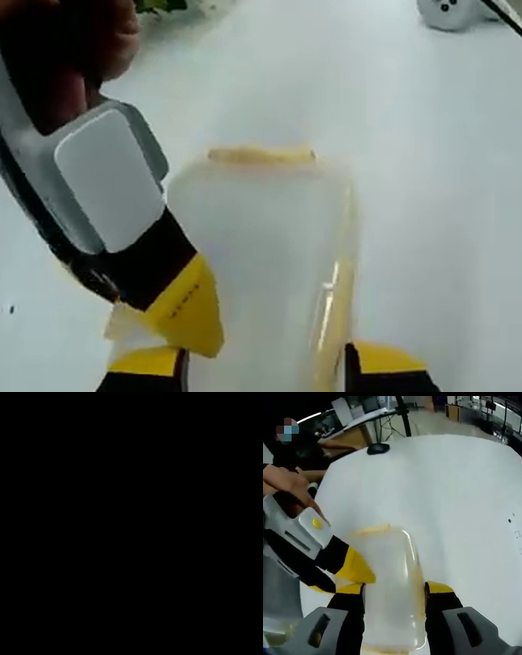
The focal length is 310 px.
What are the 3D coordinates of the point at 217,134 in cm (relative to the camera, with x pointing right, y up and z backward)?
(-4.3, 6.1, -30.4)

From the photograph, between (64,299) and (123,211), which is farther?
(64,299)

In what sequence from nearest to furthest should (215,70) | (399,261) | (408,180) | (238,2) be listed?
(399,261) < (408,180) < (215,70) < (238,2)

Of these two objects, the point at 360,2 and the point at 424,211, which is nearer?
the point at 424,211

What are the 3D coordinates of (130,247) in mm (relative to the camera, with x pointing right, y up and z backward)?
(-31, -12, -70)

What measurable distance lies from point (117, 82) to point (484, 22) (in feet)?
1.83

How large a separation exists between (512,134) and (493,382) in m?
0.20

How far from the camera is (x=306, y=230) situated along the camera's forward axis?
22.2 centimetres

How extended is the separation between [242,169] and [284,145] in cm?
4.1

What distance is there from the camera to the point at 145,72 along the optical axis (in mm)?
435

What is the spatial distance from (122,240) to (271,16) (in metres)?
0.44

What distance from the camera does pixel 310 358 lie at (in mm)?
175

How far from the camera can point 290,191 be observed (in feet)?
0.80

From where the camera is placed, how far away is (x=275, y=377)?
0.17 meters

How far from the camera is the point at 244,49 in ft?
1.24

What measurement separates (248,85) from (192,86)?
0.08 m

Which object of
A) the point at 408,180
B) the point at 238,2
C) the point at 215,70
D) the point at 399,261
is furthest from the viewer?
the point at 238,2

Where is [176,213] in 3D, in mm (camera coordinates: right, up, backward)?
(-74, -15, -267)

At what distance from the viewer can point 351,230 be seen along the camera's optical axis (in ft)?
0.69

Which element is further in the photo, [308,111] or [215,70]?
[215,70]

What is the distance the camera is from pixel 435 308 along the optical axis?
0.542ft

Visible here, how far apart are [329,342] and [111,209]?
16.2 cm

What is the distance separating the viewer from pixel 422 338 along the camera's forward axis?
0.521 ft
